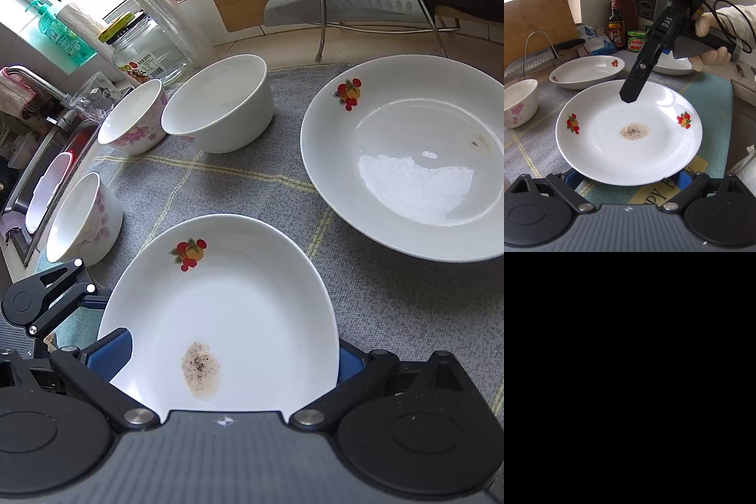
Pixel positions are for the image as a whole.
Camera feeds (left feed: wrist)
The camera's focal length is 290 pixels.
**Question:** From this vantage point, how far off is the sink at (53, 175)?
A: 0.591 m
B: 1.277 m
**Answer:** A: 0.591 m

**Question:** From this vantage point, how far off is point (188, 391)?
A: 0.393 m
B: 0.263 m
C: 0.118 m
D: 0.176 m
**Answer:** D: 0.176 m

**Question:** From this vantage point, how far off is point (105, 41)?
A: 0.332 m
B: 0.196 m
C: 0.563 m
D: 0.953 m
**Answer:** A: 0.332 m

